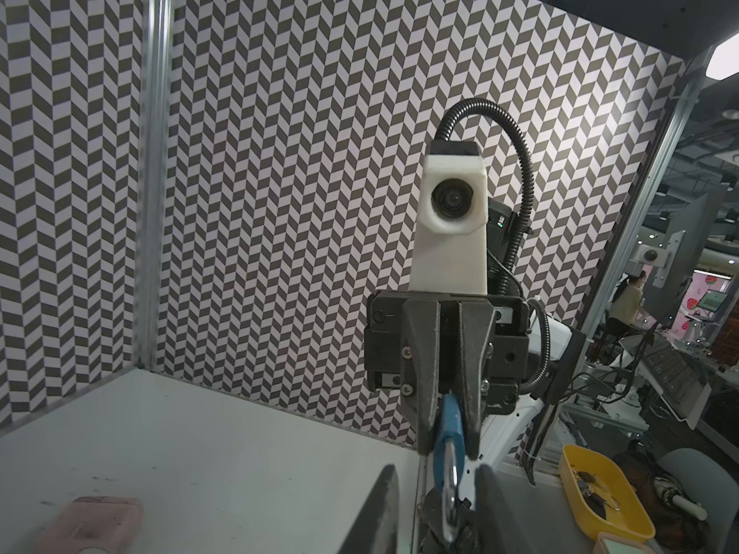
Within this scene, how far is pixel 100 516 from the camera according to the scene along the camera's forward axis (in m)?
0.463

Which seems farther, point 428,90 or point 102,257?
point 102,257

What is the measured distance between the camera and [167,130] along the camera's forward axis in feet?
2.556

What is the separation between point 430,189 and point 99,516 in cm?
59.0

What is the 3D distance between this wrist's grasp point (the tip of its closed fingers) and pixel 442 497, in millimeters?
10

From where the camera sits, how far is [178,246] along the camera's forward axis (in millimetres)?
830

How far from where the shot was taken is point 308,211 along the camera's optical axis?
0.750 meters

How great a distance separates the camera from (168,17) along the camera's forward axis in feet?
2.392

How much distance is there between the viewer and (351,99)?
683mm

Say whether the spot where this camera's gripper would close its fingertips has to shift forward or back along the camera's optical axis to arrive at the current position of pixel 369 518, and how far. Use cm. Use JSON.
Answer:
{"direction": "back", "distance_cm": 2.2}

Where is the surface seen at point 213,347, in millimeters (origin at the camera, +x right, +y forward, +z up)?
(-379, 868, -177)

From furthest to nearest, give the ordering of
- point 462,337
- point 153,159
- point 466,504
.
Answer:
point 153,159, point 466,504, point 462,337

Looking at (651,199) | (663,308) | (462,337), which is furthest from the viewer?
(651,199)

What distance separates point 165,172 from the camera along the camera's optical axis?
79.8cm

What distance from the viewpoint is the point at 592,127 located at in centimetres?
57.9

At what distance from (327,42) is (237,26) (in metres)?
0.174

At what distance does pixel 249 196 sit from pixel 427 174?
68.9 centimetres

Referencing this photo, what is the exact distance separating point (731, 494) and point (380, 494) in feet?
4.184

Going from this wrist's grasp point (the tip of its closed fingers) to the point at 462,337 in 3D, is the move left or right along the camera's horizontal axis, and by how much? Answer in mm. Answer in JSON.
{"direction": "right", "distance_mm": 27}

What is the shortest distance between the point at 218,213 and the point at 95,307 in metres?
0.291

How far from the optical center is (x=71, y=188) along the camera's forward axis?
67.1cm

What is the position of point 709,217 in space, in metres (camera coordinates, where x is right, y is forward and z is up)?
(0.560, 0.421, 0.099)

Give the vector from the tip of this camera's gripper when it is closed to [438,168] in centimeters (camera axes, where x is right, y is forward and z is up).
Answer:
(1.7, 6.3, 10.7)

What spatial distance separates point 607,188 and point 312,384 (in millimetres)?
821

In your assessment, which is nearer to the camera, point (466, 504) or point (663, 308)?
point (466, 504)

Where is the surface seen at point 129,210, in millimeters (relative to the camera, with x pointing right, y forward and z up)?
(-479, 773, 119)

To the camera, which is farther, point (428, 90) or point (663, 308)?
point (428, 90)
